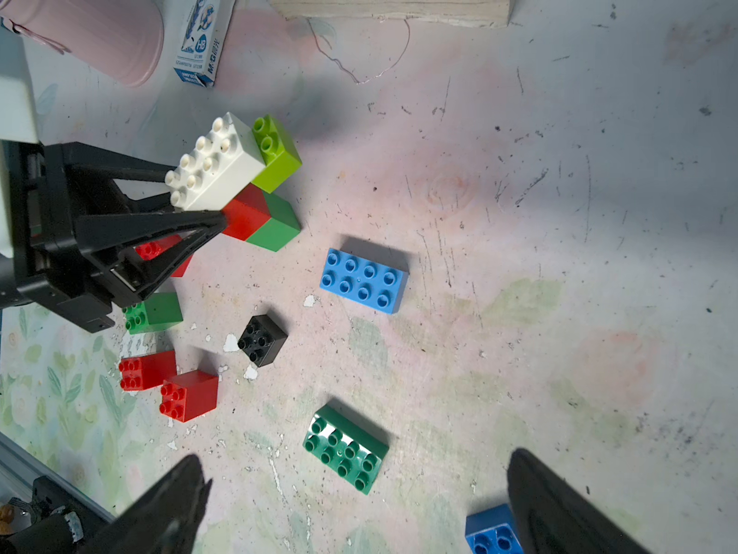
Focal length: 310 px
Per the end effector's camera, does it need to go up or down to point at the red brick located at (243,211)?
up

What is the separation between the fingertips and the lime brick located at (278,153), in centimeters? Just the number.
16.6

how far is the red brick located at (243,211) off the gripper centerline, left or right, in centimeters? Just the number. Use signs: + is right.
-7.7

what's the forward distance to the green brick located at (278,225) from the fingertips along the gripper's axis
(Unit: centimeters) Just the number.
18.8

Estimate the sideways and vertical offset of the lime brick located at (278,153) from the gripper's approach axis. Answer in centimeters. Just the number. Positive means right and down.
-4.5, -7.0

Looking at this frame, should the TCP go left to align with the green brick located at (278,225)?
yes

